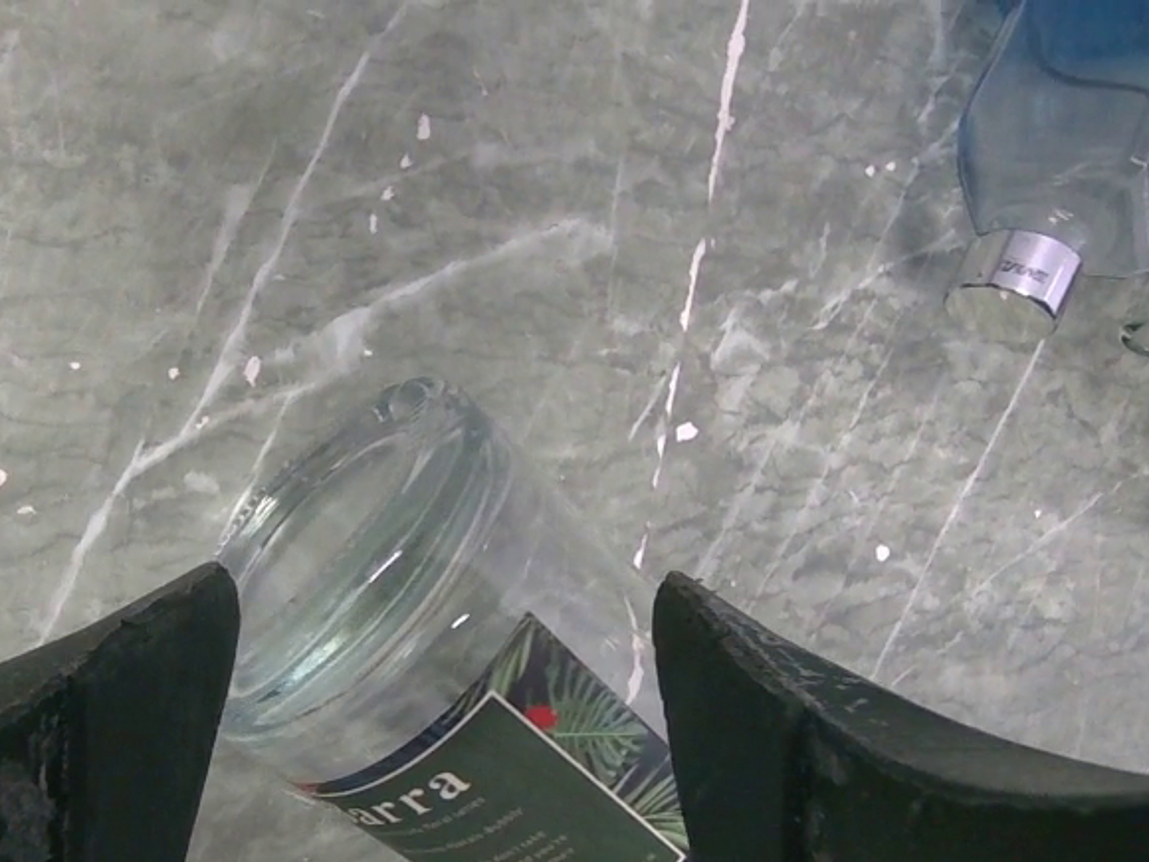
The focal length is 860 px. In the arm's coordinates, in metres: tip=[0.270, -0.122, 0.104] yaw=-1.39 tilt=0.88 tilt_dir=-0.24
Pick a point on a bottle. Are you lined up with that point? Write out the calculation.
Bottle: pixel (1112, 78)
Spot straight below the gripper: (297, 506)
Gap right in the picture ≈ 0.222 m
Gap up in the picture ≈ 0.127 m
Picture right, in the arm's axes = (cos(yaw), sin(yaw)) = (cos(-1.39), sin(-1.39)) = (0.180, -0.984)
Picture up, in the arm's axes = (-sin(yaw), cos(yaw)) = (0.984, 0.180)
Move = gap right × picture right + gap up × picture up = 0.222 × (0.180, -0.984) + 0.127 × (0.984, 0.180) = (0.165, -0.196) m
Goal = tip + move = (0.270, -0.122) + (0.165, -0.196) = (0.435, -0.318) m
Distance to move = √(0.165² + (-0.196)²) = 0.256 m
Lined up (within 0.02 m)? 0.256 ≥ 0.02, so no
